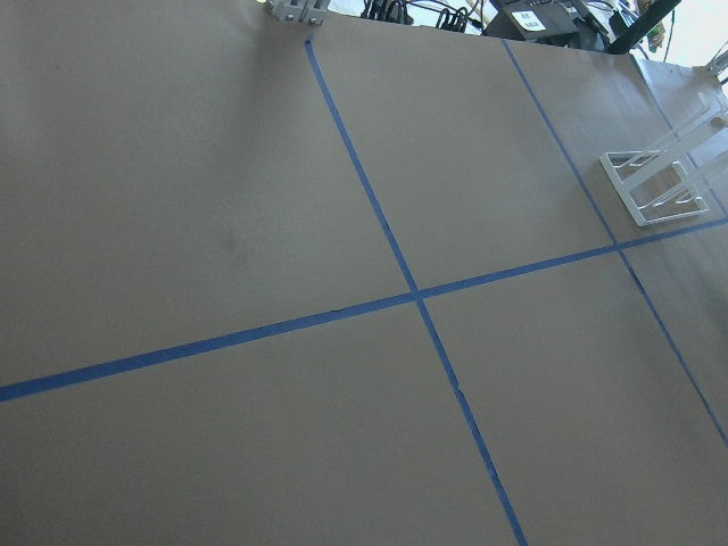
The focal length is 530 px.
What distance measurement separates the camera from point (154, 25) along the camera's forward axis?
54.5cm

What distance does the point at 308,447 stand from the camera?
429mm

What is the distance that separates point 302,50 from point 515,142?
0.333 m

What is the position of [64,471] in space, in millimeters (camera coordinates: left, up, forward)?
(196, -128, 345)

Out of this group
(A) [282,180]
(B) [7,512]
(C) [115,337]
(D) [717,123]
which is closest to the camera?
(B) [7,512]

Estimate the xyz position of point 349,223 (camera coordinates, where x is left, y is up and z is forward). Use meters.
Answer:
(0.016, 0.055, 0.553)

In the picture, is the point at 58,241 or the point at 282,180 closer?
the point at 58,241

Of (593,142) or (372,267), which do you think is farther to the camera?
(593,142)

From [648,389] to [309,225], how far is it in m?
0.477

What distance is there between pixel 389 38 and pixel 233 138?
0.326m

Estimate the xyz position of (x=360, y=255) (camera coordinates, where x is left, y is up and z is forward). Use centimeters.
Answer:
(0.5, 2.1, 54.1)

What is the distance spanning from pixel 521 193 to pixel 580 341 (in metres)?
0.213

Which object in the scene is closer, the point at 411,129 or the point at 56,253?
the point at 56,253

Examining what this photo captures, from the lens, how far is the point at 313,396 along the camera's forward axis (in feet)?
1.475

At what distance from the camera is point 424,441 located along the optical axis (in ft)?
1.580

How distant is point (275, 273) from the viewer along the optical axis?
0.485 meters

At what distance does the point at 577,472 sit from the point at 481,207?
322 mm

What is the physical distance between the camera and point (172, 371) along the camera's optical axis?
0.405 meters

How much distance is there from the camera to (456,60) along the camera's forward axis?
0.791 meters

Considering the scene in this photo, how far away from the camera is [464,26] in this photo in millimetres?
944

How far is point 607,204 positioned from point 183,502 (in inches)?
28.52

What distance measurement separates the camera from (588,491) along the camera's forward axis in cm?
54.7

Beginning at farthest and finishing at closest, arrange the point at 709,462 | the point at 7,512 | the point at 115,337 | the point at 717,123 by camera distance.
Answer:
the point at 717,123 > the point at 709,462 > the point at 115,337 > the point at 7,512
